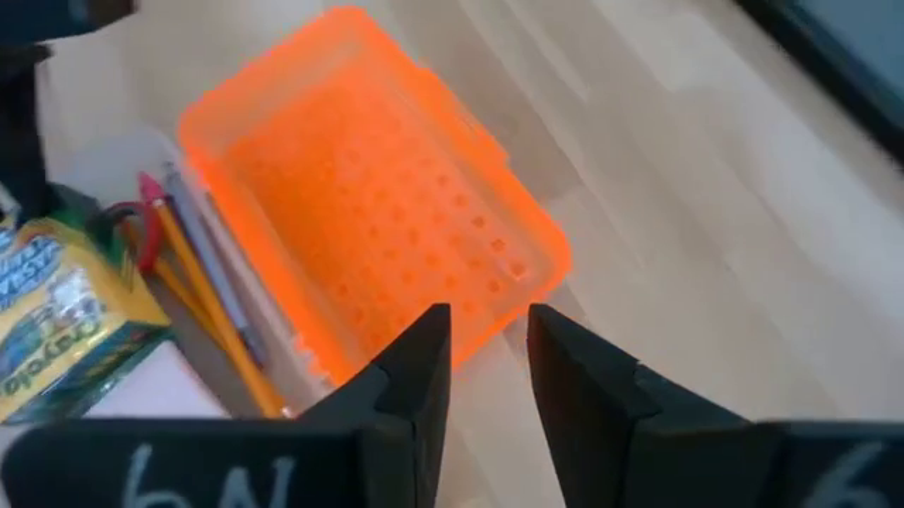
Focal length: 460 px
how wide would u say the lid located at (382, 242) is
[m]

0.170 m

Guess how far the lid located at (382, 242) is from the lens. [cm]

27.6 cm

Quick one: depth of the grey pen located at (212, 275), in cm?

26.1 cm

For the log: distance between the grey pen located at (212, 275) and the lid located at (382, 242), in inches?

3.9 in

